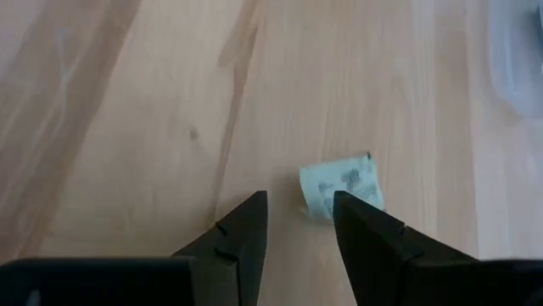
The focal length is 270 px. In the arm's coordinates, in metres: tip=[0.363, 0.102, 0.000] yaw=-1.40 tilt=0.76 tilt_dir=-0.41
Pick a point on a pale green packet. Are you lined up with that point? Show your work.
Pale green packet: pixel (348, 174)
Where the gripper would land, going straight down: (286, 202)
Gap right in the image ~ 0.029 m
Gap up in the image ~ 0.013 m
Image right, in the arm's axes = (cos(yaw), sin(yaw)) = (cos(-1.40), sin(-1.40)) = (0.170, -0.985)
Image up, in the arm's axes = (-sin(yaw), cos(yaw)) = (0.985, 0.170)
Move = gap right * image right + gap up * image up = 0.029 * (0.170, -0.985) + 0.013 * (0.985, 0.170) = (0.018, -0.026) m
Goal = tip + move = (0.363, 0.102) + (0.018, -0.026) = (0.381, 0.076) m
Distance to move = sqrt(0.018**2 + (-0.026)**2) = 0.032 m
Lined up (within 0.02 m)? 0.032 >= 0.02, so no
